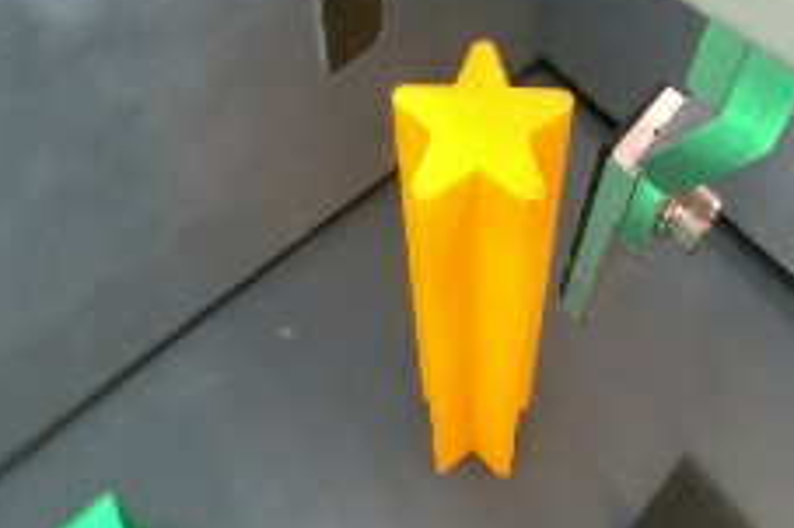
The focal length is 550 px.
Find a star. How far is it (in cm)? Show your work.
Pixel: (477, 124)
Edge pixels: (414, 120), (557, 120)
Span in pixels = 557 - 414 = 143 px
Real span ≈ 4.2 cm
Distance = focal length * real span / span in pixels = 550 * 4.2 / 143 = 16.2 cm
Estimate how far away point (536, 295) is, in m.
0.191
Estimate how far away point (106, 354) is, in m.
0.292
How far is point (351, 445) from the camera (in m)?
0.275
